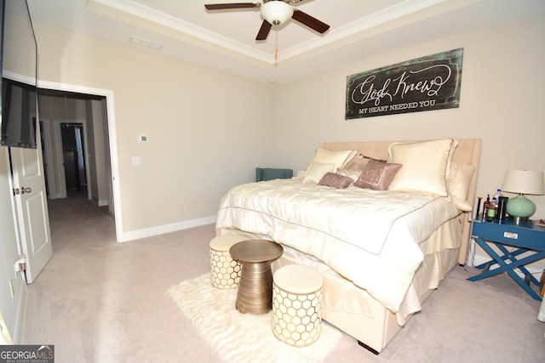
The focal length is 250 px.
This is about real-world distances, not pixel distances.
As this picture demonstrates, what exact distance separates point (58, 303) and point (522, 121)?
185 inches

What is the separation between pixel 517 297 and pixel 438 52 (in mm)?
2770

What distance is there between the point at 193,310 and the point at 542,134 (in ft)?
12.0

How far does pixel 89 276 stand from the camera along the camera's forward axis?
100 inches

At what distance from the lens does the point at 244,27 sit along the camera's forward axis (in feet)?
10.6

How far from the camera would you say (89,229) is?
13.4 ft

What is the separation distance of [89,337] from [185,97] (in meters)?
3.34

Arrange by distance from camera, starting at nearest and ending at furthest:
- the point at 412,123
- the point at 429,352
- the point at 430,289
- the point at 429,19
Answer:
the point at 429,352, the point at 430,289, the point at 429,19, the point at 412,123

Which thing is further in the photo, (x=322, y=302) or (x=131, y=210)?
(x=131, y=210)

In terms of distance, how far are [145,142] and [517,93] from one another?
4.57 m

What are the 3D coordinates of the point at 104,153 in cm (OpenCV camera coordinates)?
(-390, -65, 576)

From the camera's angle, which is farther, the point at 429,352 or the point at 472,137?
the point at 472,137

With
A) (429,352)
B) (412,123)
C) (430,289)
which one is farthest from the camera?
(412,123)

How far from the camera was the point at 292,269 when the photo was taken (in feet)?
5.85

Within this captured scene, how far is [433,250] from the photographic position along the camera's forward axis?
6.79 ft

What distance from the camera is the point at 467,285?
8.07ft

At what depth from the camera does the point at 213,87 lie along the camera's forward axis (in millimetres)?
4309

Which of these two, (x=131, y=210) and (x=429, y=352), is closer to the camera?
(x=429, y=352)

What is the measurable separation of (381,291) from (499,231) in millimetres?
1702

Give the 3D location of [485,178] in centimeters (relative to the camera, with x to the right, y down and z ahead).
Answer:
(242, -4, 282)

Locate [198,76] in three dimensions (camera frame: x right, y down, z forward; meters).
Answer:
(-1.22, -1.75, 4.11)

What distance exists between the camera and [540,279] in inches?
97.7

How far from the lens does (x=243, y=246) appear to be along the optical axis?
6.94 ft
